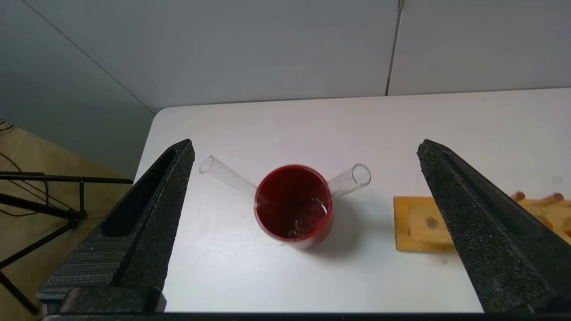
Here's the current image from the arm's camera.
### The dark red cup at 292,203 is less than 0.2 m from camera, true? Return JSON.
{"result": false}

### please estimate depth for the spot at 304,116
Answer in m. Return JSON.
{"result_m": 0.45}

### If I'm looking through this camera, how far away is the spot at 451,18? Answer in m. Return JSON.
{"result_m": 0.30}

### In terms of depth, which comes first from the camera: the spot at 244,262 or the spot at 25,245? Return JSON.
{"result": "spot at 244,262"}

